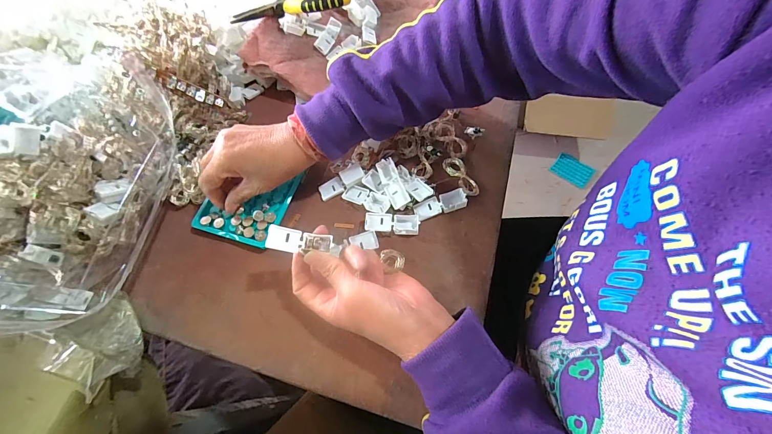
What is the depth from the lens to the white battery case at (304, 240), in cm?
28.3
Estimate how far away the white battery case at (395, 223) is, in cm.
34.8
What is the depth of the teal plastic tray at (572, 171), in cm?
117.6
